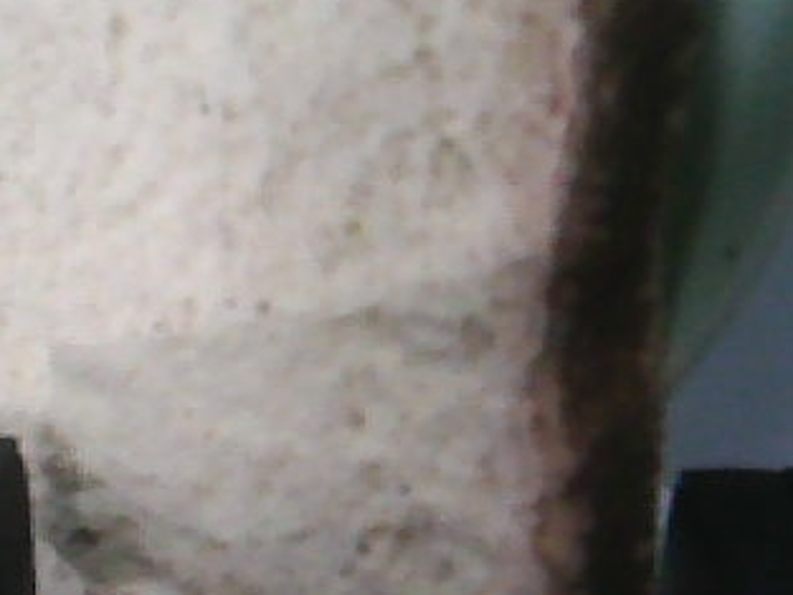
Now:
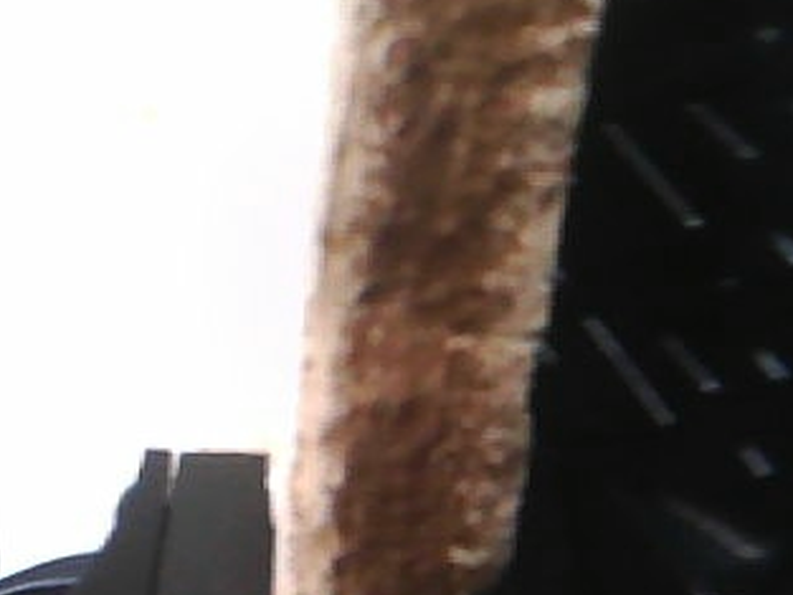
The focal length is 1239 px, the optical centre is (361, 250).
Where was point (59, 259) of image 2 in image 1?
out of view
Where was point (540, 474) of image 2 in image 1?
on the gripper
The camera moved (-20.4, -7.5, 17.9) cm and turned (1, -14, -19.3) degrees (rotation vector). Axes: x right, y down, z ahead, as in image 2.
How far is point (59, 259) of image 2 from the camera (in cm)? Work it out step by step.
Match in image 1: out of view, so can't triangulate
Estimated depth ≈ 44.4 cm
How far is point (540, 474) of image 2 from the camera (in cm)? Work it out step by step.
Match in image 1: it moves with the camera, so can't triangulate
Estimated depth ≈ 10.6 cm
